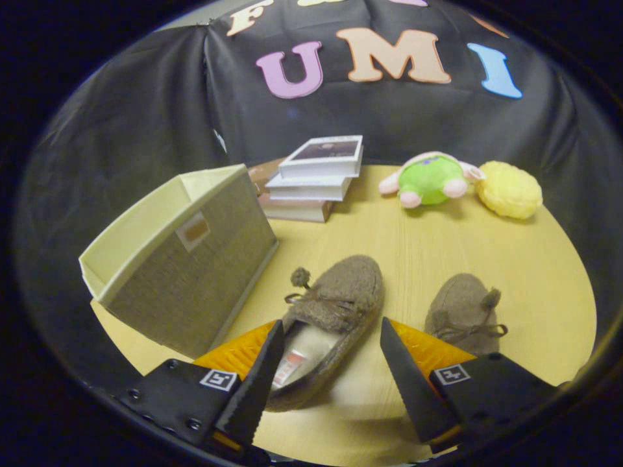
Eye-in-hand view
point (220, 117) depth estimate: 851 mm
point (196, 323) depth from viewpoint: 217 mm
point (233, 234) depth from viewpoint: 279 mm
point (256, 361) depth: 86 mm
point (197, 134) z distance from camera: 820 mm
